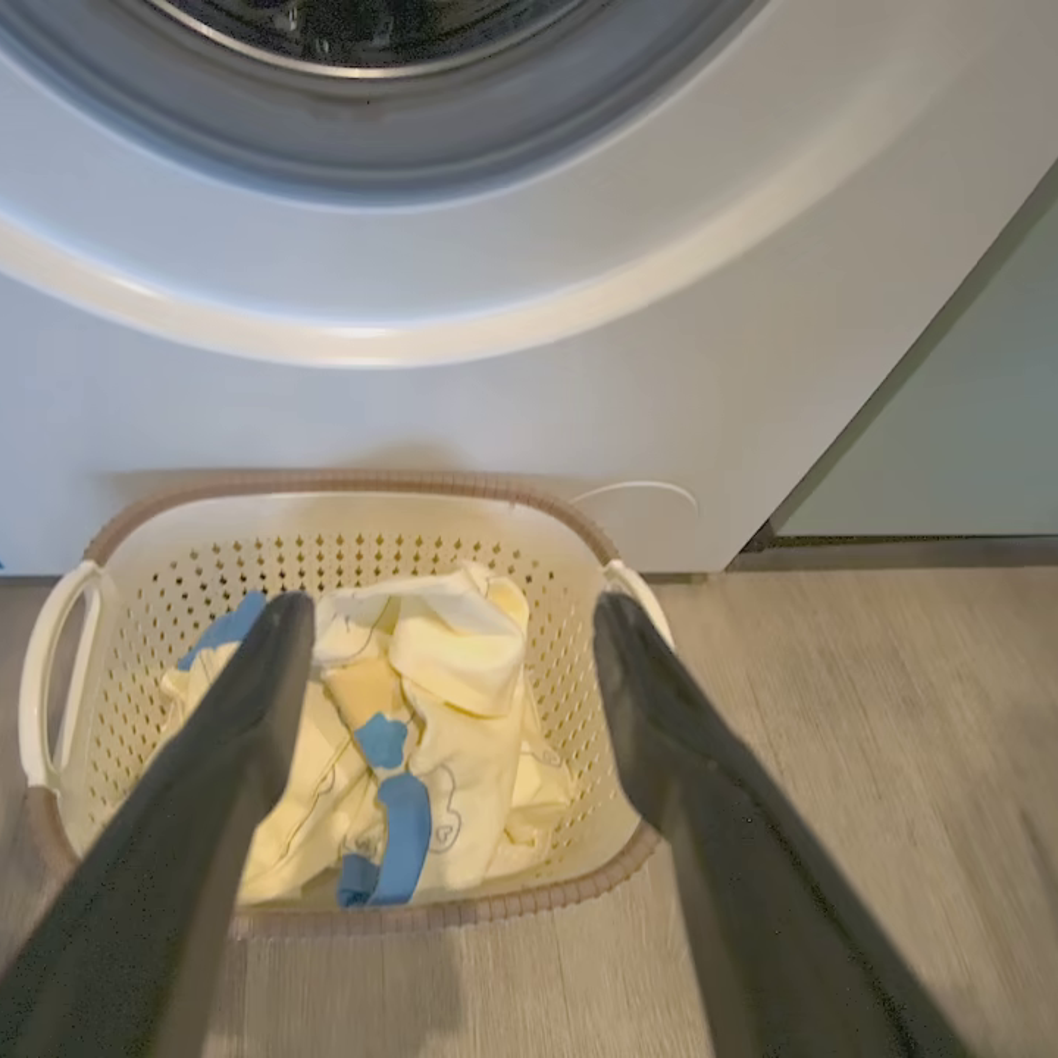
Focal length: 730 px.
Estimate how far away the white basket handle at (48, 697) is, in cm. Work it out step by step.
Real size ≈ 10.3 cm
Opposite edges: (29, 782), (79, 564)
Size in pixels = √((79 − 29)² + (782 − 564)²) = 224 px
Depth = focal length × real size / size in pixels = 730 × 10.3 / 224 = 33.6 cm
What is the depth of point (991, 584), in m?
0.639
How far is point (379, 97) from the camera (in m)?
0.290
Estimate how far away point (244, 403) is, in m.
0.373
